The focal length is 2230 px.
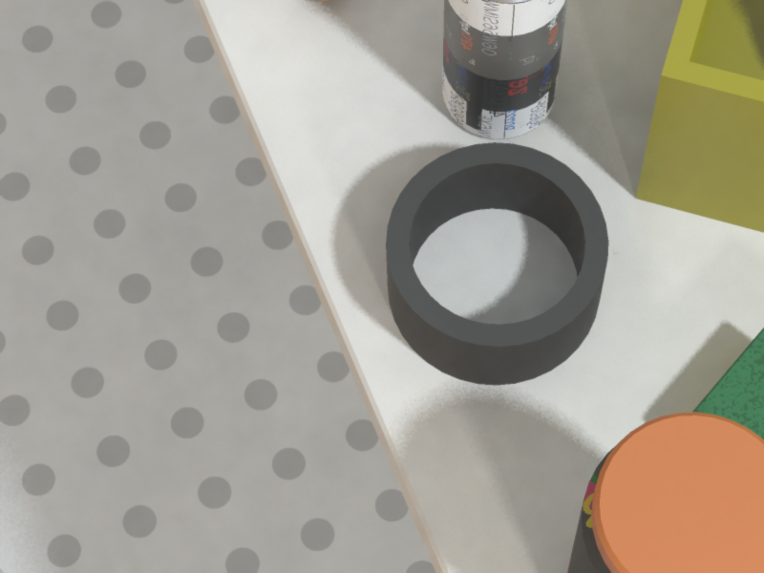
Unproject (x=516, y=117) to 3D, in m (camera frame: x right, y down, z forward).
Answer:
(0.061, -0.077, 1.014)

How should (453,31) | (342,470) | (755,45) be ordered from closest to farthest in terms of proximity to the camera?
(453,31)
(755,45)
(342,470)

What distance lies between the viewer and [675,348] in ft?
3.27

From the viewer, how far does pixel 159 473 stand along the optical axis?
1.64 metres

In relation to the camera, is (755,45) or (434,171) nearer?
(434,171)

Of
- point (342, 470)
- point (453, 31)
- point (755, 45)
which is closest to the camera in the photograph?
point (453, 31)

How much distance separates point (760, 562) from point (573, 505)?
0.576 feet

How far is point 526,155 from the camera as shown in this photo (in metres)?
0.98

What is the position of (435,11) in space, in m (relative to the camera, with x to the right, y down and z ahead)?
(0.025, -0.131, 1.063)

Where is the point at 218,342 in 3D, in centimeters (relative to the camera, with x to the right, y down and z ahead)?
(-12.3, 4.2, 168.2)

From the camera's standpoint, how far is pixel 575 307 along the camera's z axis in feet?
3.12

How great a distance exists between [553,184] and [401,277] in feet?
0.26

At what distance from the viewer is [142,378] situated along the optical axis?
167.2cm

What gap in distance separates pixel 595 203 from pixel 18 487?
78.3cm

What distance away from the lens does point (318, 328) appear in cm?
168.5

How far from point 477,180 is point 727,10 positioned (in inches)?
6.30

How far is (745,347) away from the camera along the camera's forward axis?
3.266 feet

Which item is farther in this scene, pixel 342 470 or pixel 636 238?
pixel 342 470

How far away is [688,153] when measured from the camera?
0.97 m

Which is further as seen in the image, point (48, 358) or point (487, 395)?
point (48, 358)

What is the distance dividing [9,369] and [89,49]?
276 millimetres

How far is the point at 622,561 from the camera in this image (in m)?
0.80

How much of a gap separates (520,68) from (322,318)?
2.414 feet
